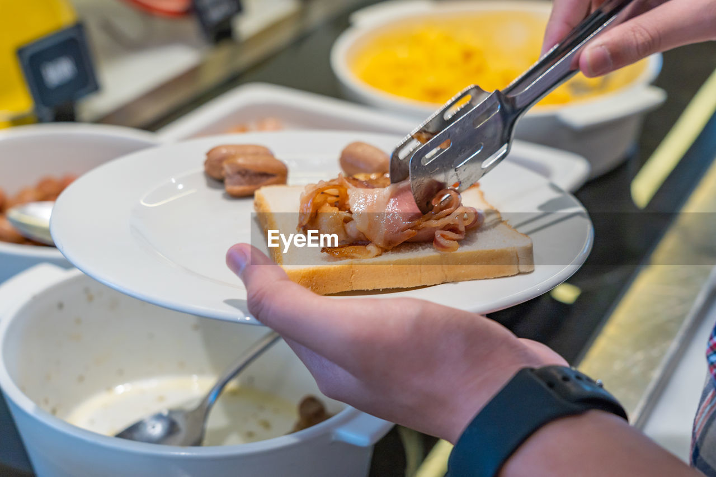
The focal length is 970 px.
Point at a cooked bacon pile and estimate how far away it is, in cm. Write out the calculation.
Location: (382, 216)
Edge pixels: (299, 209), (481, 222)
Size in the image = √((481 − 299)² + (222 − 209)²) = 182 px
True size ≈ 8.5 cm
Distance = focal length × true size / size in the image = 970 × 8.5 / 182 = 45.3 cm
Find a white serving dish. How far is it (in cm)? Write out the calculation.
Location: (213, 221)
Edge pixels: (50, 221), (591, 230)
Size in the image = √((591 − 50)² + (230 − 221)²) = 541 px
True size ≈ 25.7 cm
Distance = focal length × true size / size in the image = 970 × 25.7 / 541 = 46.1 cm
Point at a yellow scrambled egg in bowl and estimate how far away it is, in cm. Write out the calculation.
Location: (465, 56)
Edge pixels: (349, 51), (645, 66)
Size in the image = √((645 − 349)² + (66 − 51)²) = 296 px
True size ≈ 25.8 cm
Distance = focal length × true size / size in the image = 970 × 25.8 / 296 = 84.5 cm
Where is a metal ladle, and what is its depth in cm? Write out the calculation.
Location: (196, 416)
Edge pixels: (146, 442), (279, 337)
Size in the image = √((279 − 146)² + (442 − 337)²) = 169 px
True size ≈ 8.7 cm
Distance = focal length × true size / size in the image = 970 × 8.7 / 169 = 49.9 cm
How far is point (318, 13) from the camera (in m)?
1.017
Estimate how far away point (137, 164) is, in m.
0.498
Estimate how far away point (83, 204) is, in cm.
45.1
